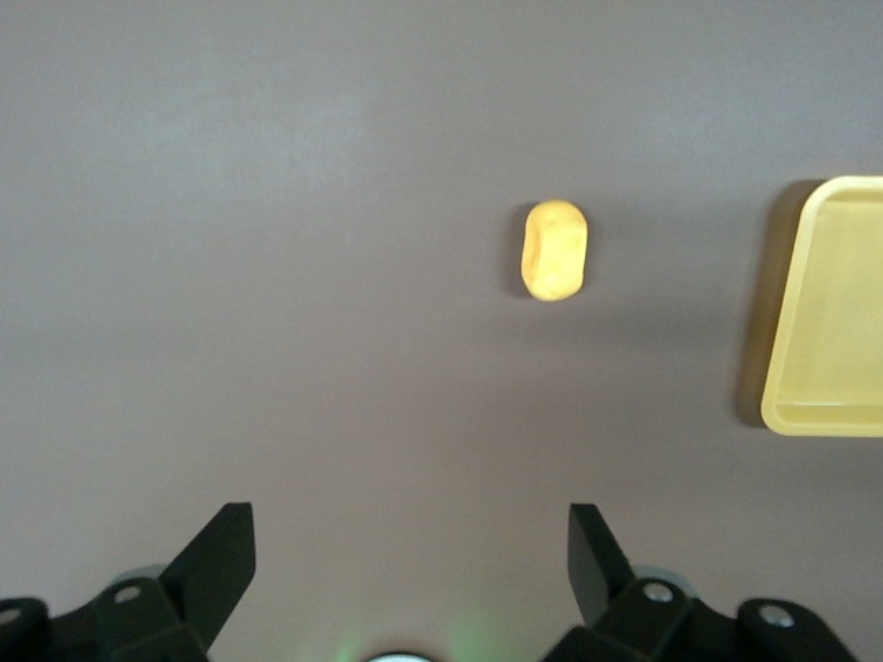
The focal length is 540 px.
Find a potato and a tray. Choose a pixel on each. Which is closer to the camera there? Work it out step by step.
Potato: at (555, 251), depth ≈ 47.1 cm
Tray: at (835, 311), depth ≈ 52.9 cm
Comparison: 47.1 < 52.9
Answer: potato
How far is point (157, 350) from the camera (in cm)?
56.1
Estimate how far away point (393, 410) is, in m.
0.572
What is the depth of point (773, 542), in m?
0.606
